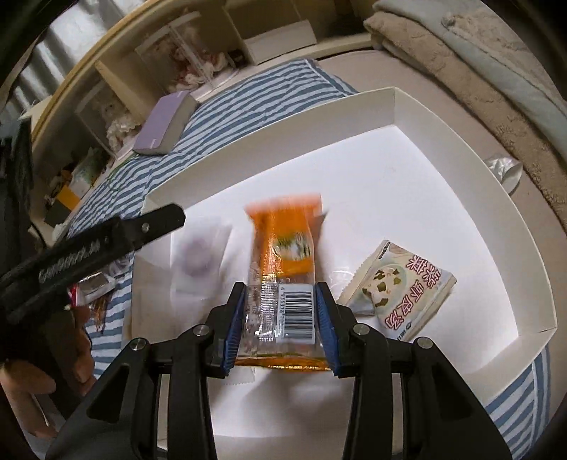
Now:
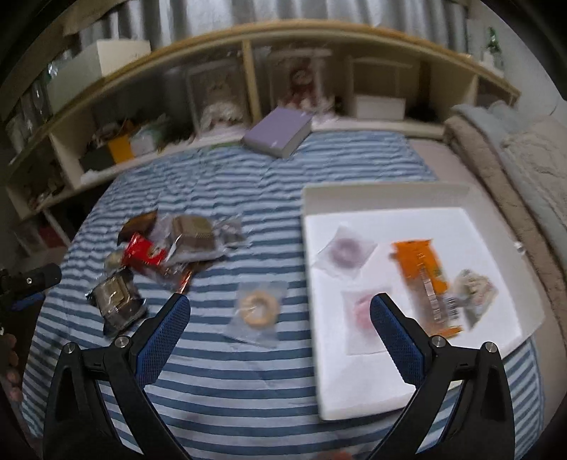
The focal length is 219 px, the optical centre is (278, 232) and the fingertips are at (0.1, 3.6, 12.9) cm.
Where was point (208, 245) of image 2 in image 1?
[102, 280]
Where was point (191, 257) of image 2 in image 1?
[93, 296]
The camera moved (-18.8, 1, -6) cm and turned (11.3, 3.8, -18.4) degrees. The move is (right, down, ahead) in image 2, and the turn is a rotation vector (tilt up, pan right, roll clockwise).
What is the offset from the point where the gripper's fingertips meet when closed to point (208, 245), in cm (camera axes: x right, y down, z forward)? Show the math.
Match in image 1: (102, 280)
Lens distortion: too large to triangulate
Depth ≈ 25.2 cm
Right of the camera ≈ -8.4 cm
Down from the camera ≈ 1.6 cm
Offset = (right, down, depth) - fingertips = (-8.4, 1.6, 25.2) - (0.1, 3.6, 12.9) = (-8.5, -2.0, 12.3) cm
Between the fingers? no
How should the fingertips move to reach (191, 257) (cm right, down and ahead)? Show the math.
Match in image 1: (93, 296)
Lens distortion: too large to triangulate
Depth ≈ 24.0 cm
Right of the camera ≈ -10.2 cm
Down from the camera ≈ 2.9 cm
Offset = (right, down, depth) - fingertips = (-10.2, 2.9, 24.0) - (0.1, 3.6, 12.9) = (-10.3, -0.7, 11.1) cm
Between the fingers? no
